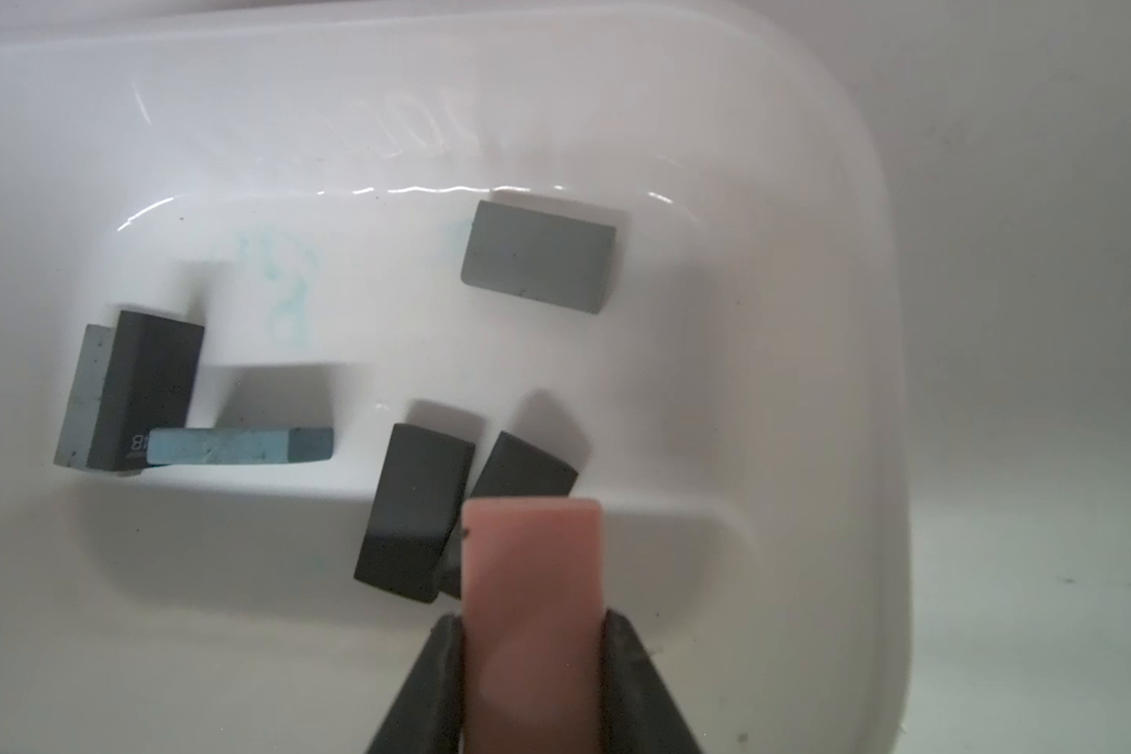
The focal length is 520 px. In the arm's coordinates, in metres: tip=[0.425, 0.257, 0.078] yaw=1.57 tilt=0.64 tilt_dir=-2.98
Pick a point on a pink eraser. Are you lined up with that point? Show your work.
Pink eraser: at (530, 568)
Going straight down, the gripper lands at: (530, 643)
Offset right in the image: about 0.001 m
Offset up in the image: about 0.014 m
Image right, in the arm's axes = (cos(yaw), sin(yaw)) = (cos(1.57), sin(1.57)) = (0.001, 1.000)
Image up, in the arm's axes = (-sin(yaw), cos(yaw)) = (-1.000, 0.001)
Move = offset right * image right + offset up * image up = 0.001 * (0.001, 1.000) + 0.014 * (-1.000, 0.001) = (-0.014, 0.001) m
New position = tip + move = (0.425, 0.257) + (-0.014, 0.001) = (0.411, 0.258) m
Length of the move = sqrt((-0.014)^2 + 0.001^2) = 0.014 m
Lined up (within 0.02 m)? 0.014 < 0.02, so yes
